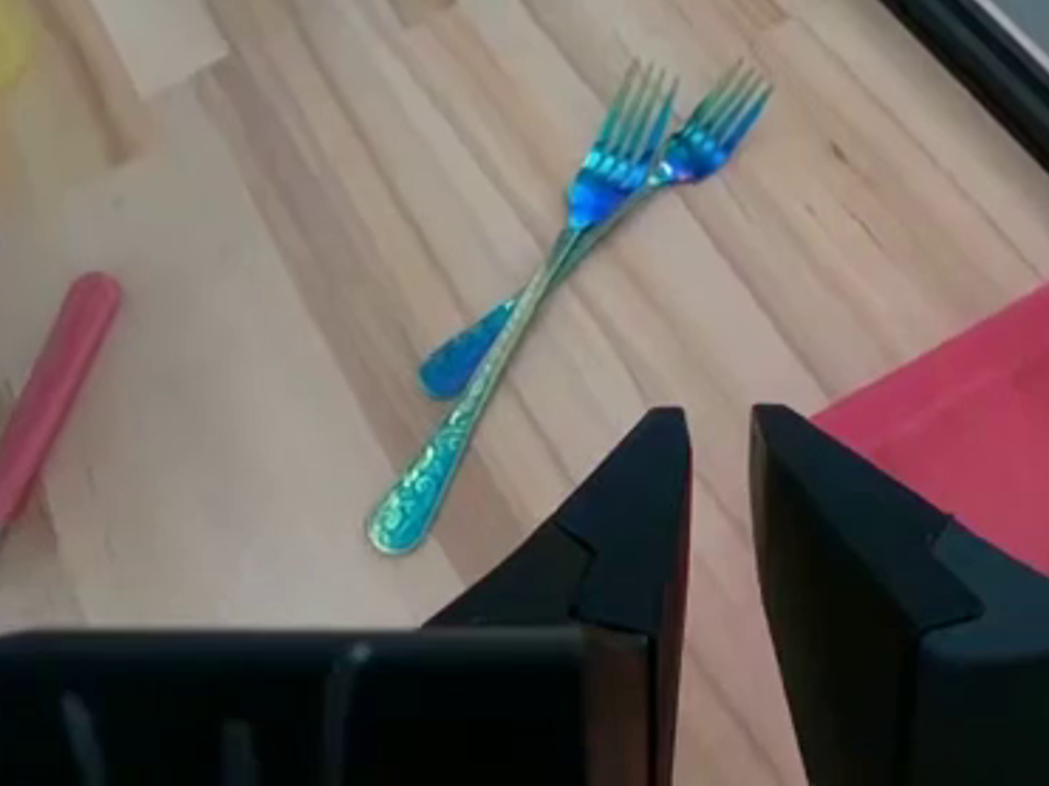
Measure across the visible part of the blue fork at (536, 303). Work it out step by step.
Physical size ≈ 21.5 cm
Endpoints: (392, 553), (665, 81)
Apparent size = √((665 - 392)² + (553 - 81)²) = 545 px
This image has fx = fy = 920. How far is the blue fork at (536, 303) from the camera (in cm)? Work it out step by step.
Distance from the camera = focal length · physical size / apparent size = 920 · 21.5 / 545 = 36.3 cm
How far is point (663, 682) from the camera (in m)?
0.072
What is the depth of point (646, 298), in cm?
35.0
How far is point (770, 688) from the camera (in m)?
0.293
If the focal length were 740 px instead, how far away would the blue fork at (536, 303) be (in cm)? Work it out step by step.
Distance from the camera = focal length · physical size / apparent size = 740 · 21.5 / 545 = 29.2 cm
